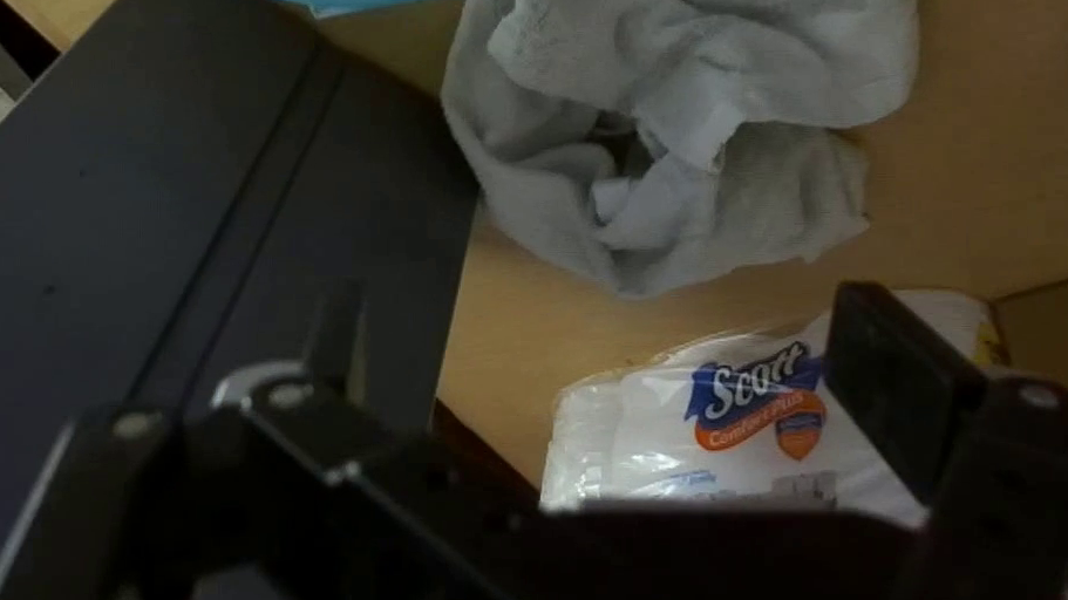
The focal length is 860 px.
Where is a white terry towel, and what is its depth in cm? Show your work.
Pixel: (685, 35)
Opposite edges: (445, 106), (904, 100)
Span in the image = √((904 − 445)² + (106 − 100)²) = 459 px
Physical span ≈ 19.1 cm
Distance from the camera = focal length × physical span / span in the image = 860 × 19.1 / 459 = 35.8 cm
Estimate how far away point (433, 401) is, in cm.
34.4
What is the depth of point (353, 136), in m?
0.405
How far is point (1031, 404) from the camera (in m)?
0.113
